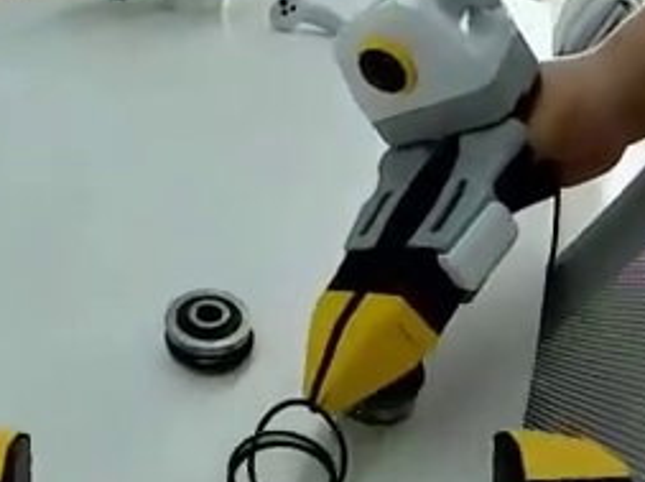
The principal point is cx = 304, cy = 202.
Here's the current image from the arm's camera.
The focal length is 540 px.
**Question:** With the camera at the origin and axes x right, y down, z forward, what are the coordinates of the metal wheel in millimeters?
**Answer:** (-35, 63, 243)

